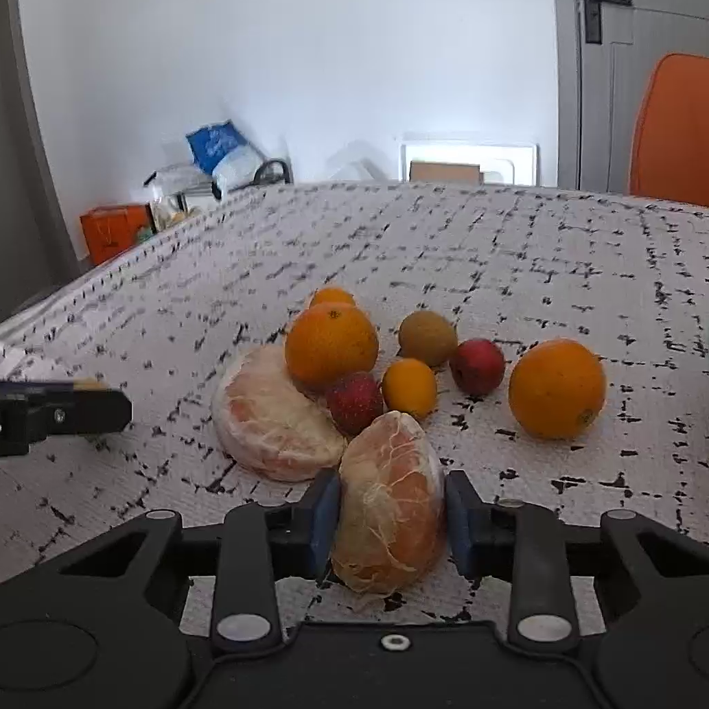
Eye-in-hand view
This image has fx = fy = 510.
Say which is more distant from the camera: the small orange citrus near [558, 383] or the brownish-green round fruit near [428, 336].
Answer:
the brownish-green round fruit
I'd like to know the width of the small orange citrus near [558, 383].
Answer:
~1.4 in
